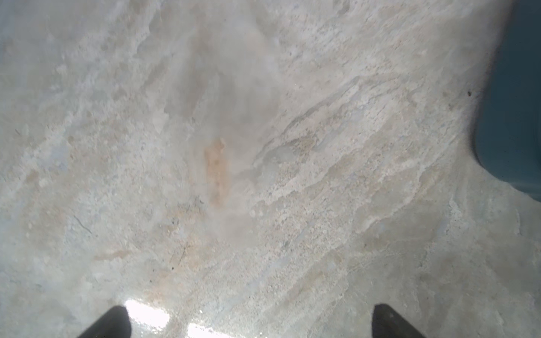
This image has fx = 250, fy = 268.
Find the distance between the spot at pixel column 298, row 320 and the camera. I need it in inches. 9.1 in.
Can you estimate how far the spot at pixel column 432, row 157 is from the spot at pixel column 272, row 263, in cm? 18.8 cm.
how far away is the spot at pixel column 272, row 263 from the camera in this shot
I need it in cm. 22.7 cm.
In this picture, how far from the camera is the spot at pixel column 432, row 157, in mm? 268 mm.
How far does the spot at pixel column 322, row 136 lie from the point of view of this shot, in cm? 24.3 cm.
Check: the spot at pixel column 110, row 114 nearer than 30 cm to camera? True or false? True.
